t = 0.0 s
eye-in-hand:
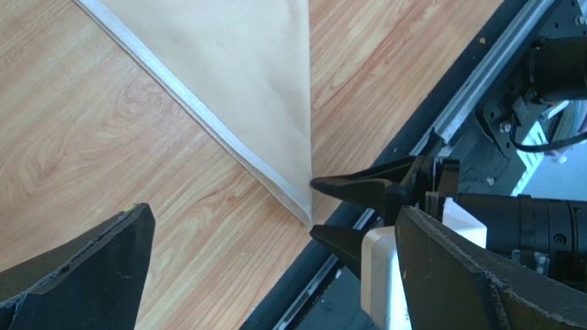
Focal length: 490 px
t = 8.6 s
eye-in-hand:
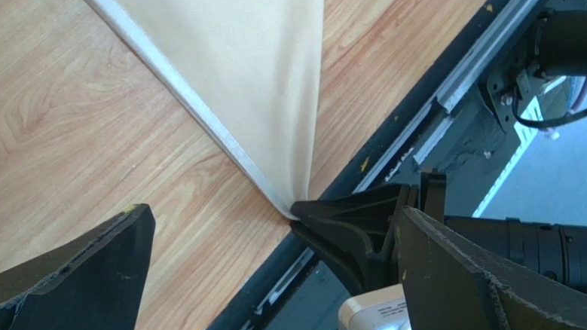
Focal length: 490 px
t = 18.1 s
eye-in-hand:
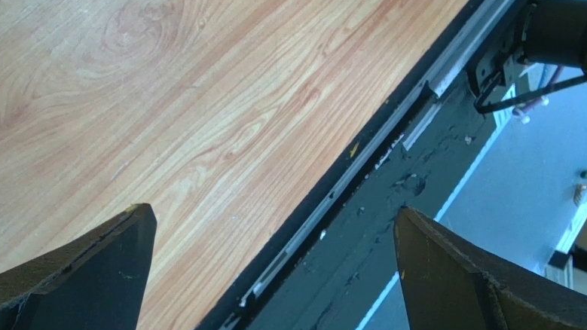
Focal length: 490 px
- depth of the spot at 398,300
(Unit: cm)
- 47.6 cm
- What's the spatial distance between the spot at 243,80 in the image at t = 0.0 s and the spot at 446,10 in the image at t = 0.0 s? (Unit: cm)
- 21.8 cm
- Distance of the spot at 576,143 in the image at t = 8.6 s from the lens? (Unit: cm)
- 59.0 cm
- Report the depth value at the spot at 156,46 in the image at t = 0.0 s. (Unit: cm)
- 30.2 cm
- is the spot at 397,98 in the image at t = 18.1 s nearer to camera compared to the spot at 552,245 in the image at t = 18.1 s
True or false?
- true
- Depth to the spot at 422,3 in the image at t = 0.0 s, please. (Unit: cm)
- 42.5 cm
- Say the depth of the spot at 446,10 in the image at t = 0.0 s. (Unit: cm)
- 44.3 cm
